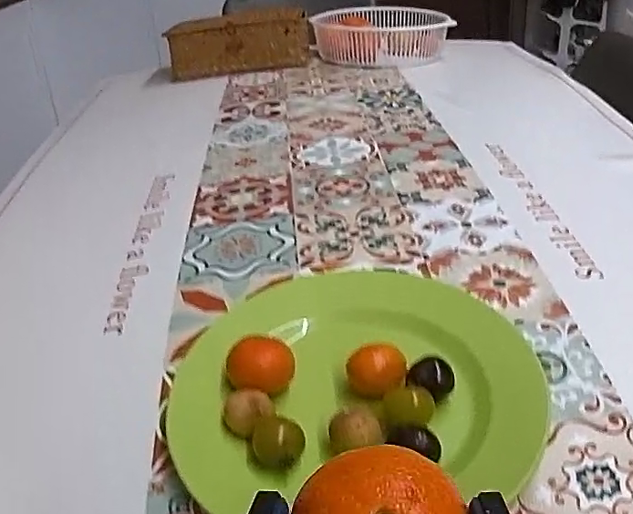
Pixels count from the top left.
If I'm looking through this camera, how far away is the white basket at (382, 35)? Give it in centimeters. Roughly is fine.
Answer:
94 cm.
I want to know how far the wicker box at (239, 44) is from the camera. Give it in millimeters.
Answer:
968 mm.
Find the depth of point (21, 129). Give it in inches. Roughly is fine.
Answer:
63 in.
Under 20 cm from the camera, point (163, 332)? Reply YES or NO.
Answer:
NO.
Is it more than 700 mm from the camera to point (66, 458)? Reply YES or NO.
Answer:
NO.
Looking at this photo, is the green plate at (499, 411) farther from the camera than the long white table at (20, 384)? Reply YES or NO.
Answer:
NO.
